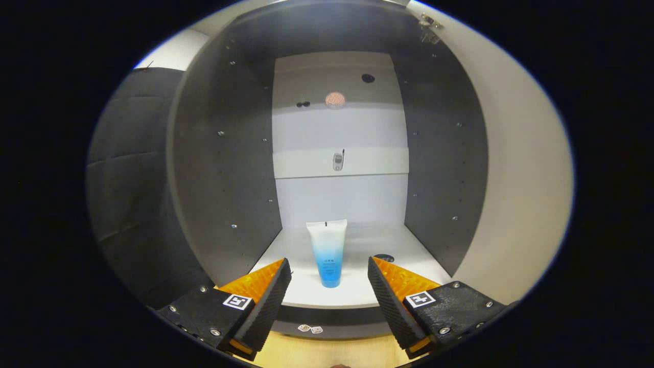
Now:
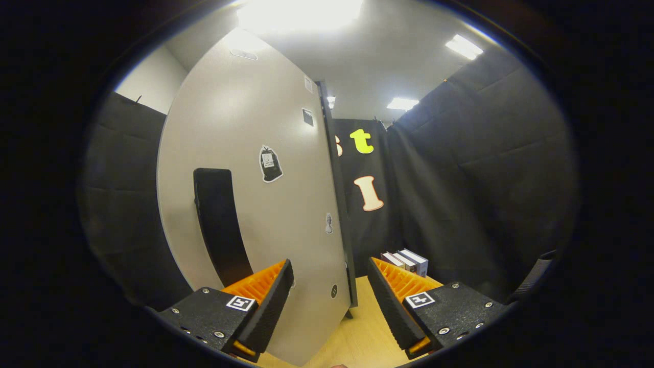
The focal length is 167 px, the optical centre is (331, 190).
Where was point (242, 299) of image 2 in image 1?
on the gripper
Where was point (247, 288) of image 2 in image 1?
on the gripper
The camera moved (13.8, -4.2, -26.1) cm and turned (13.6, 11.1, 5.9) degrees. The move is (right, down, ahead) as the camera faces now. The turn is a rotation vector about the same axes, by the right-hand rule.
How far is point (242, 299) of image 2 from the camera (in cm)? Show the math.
Match in image 1: it moves with the camera, so can't triangulate
Estimated depth ≈ 6.4 cm
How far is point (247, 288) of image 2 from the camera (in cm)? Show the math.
Match in image 1: it moves with the camera, so can't triangulate
Estimated depth ≈ 8.6 cm
